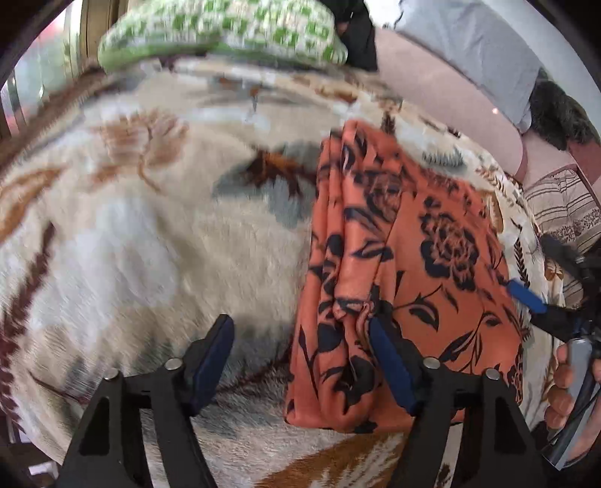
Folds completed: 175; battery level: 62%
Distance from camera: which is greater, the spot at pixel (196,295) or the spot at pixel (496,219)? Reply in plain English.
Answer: The spot at pixel (496,219) is further away.
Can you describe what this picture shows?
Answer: A folded orange-red cloth with a dark floral print lies on a soft, leaf-patterned blanket, with dark gripper fingers in front, a hand at the right and pillows behind.
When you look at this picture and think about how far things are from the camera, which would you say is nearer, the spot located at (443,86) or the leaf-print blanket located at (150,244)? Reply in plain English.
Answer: I'd say the leaf-print blanket.
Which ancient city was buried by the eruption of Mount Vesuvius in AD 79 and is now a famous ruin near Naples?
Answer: Pompeii
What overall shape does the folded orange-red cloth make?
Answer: It makes a roughly rectangular bundle.
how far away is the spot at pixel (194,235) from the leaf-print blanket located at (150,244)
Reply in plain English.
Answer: About 1.3 inches.
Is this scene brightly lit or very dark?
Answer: Brightly lit
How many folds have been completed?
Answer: 175 folds
